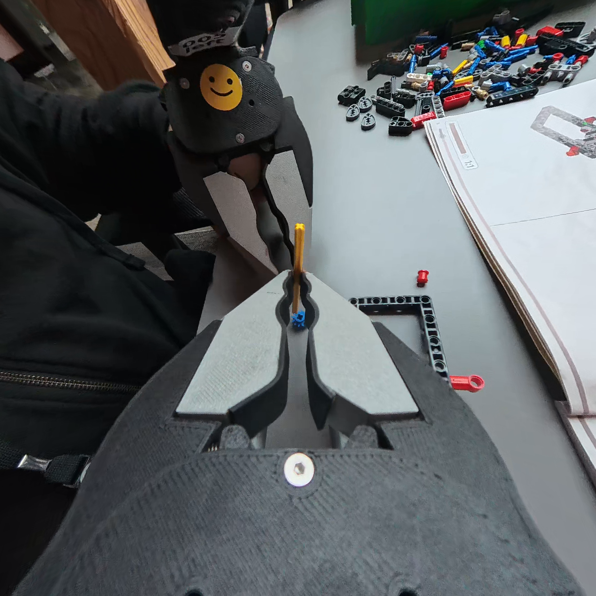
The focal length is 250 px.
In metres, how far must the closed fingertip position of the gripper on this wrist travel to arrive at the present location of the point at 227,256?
0.120

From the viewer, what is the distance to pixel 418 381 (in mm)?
73

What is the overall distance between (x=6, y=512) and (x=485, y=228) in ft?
1.212

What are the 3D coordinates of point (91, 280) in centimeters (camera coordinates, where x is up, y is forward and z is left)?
(1.6, 22.1, 18.3)

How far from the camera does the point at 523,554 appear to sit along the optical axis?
4.2 centimetres

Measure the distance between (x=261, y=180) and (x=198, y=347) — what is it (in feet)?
0.465

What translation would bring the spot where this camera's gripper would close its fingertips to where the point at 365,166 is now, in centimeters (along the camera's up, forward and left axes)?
(11.8, 9.8, -6.8)

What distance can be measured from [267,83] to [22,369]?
250mm

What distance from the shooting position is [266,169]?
0.569ft

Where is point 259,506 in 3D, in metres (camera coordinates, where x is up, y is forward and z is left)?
(-0.037, 0.045, 0.007)

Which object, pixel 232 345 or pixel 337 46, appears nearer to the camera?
pixel 232 345

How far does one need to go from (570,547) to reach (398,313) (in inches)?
5.22

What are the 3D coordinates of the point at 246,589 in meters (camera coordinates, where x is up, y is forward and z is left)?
(-0.043, 0.037, 0.008)

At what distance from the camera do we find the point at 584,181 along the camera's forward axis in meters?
0.184

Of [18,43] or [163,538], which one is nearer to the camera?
[163,538]

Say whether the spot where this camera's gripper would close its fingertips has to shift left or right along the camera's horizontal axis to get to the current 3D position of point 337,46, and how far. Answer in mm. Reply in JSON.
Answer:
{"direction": "right", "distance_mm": 59}

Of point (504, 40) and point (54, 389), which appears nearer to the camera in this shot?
point (54, 389)

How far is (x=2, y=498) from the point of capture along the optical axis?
0.499 ft

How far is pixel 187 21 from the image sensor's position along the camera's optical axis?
108mm

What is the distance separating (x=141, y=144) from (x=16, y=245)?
0.137 m

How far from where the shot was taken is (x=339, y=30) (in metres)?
0.386

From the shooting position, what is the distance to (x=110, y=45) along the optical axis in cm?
58.9

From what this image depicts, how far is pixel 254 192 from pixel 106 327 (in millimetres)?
166

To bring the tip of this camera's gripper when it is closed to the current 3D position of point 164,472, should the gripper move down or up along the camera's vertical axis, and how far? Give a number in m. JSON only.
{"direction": "down", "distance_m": 0.048}

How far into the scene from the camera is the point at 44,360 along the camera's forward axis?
17.6 centimetres

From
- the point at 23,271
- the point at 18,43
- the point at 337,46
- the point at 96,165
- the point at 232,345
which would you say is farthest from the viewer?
the point at 18,43

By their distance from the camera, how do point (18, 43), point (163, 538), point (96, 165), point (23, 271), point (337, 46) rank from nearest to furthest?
point (163, 538) < point (23, 271) < point (96, 165) < point (337, 46) < point (18, 43)
